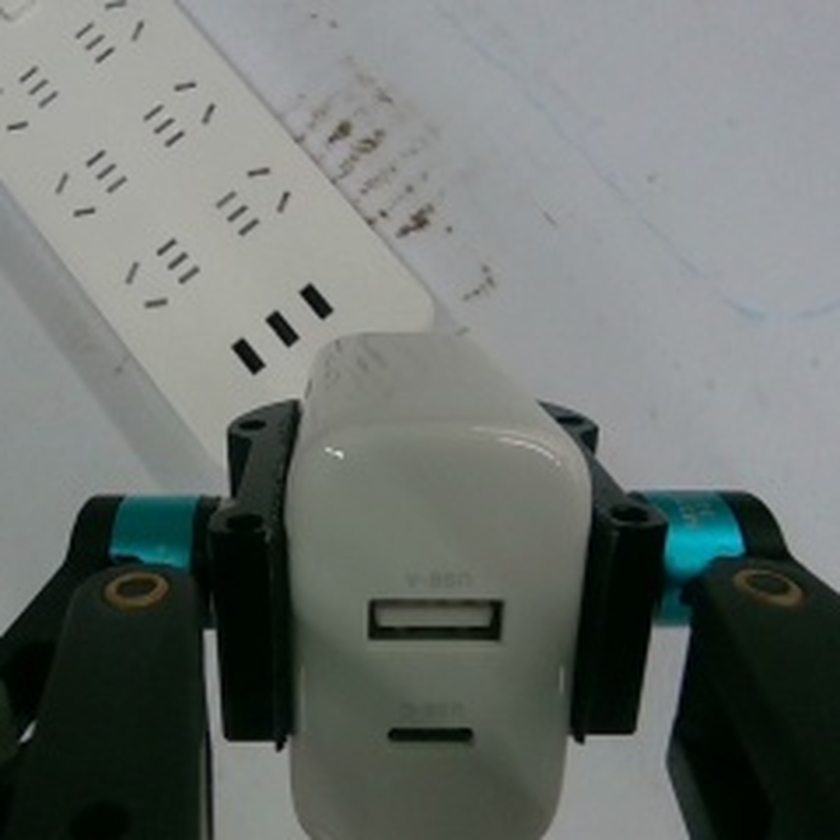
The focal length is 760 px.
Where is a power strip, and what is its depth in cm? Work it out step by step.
Pixel: (236, 271)
Opposite edges: (57, 251), (253, 99)
Apparent span = √((253 − 57)² + (251 − 99)²) = 248 px
Actual span ≈ 8.4 cm
Distance = focal length × actual span / apparent span = 760 × 8.4 / 248 = 25.7 cm
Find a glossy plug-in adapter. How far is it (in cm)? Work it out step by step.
Pixel: (435, 498)
Opposite edges: (292, 588), (579, 588)
Apparent span = 579 − 292 = 287 px
Actual span ≈ 2.9 cm
Distance = focal length × actual span / apparent span = 760 × 2.9 / 287 = 7.7 cm
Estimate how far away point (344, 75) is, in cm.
28.5
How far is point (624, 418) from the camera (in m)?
0.257
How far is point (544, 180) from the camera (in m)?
0.272
